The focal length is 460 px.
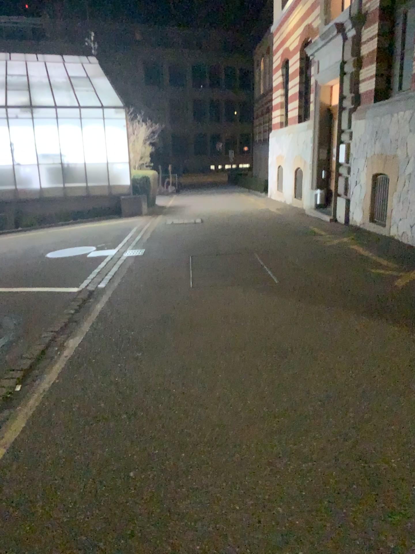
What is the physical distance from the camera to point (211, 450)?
2.50 meters

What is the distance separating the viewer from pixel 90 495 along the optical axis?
2201mm

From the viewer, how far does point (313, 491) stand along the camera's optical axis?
215 cm

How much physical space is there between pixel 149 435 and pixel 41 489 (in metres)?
0.65

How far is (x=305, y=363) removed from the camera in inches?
139

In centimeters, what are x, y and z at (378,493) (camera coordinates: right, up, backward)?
(79, -102, -212)

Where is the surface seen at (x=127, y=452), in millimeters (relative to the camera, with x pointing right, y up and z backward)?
(-434, -994, -2527)

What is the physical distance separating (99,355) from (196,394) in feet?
3.75

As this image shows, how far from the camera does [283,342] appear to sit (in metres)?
3.96

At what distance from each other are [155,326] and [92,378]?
3.62 ft

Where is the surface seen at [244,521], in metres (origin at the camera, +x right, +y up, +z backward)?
(0.16, -1.08, -1.99)

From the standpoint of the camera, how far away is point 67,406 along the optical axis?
10.0ft

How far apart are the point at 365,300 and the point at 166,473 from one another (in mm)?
3226

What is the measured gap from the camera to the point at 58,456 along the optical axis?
8.27ft

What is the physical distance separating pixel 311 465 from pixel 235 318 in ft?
7.63

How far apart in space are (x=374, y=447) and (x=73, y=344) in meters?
2.75

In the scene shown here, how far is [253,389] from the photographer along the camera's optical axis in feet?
10.3

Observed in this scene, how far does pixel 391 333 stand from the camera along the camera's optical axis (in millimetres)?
3980
